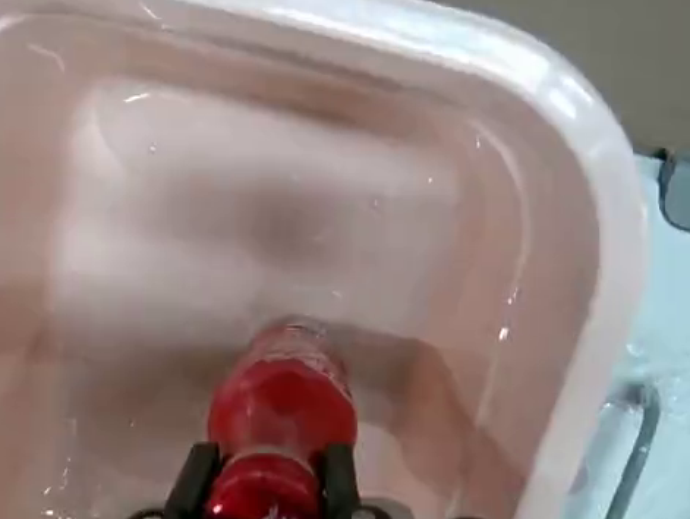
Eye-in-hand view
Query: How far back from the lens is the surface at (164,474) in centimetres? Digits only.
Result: 31.3
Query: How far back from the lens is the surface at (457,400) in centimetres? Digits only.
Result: 22.2
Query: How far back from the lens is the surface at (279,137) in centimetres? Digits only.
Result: 26.9
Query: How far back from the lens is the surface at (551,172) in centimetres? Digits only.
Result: 15.2
